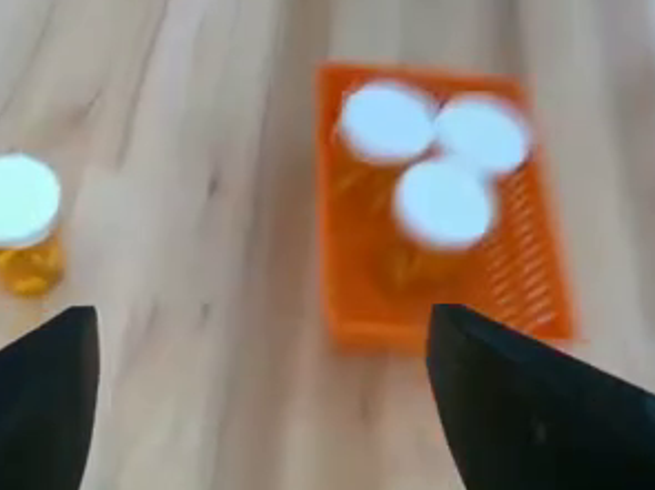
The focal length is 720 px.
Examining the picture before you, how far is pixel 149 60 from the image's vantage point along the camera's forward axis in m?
0.44

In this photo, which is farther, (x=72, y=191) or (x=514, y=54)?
(x=514, y=54)

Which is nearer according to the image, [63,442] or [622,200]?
[63,442]

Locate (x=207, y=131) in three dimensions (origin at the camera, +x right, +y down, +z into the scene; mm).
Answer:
(-72, -68, 422)

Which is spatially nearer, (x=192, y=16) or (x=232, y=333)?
(x=232, y=333)

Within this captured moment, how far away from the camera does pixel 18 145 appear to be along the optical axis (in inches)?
15.34

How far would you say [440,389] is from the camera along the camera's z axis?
0.11 meters

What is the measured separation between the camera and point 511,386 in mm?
87

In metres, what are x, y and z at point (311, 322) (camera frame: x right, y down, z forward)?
(-0.010, 0.040, 0.376)

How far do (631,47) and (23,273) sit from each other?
435mm

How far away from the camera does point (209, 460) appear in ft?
1.09

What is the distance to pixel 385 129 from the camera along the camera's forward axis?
359mm

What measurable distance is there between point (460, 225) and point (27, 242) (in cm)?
19.3

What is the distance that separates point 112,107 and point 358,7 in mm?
190

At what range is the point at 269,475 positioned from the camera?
0.34 meters

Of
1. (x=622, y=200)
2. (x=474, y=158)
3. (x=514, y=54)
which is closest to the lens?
(x=474, y=158)

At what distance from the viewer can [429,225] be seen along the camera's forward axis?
336 mm

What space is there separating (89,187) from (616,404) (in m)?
0.35

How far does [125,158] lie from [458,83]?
19.1 cm

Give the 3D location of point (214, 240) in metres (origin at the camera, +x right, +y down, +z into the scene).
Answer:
(-0.063, -0.002, 0.388)

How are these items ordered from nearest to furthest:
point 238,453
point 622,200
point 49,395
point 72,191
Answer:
point 49,395
point 238,453
point 72,191
point 622,200

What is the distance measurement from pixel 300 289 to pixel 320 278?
0.01 m

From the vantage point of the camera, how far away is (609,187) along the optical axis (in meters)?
0.46
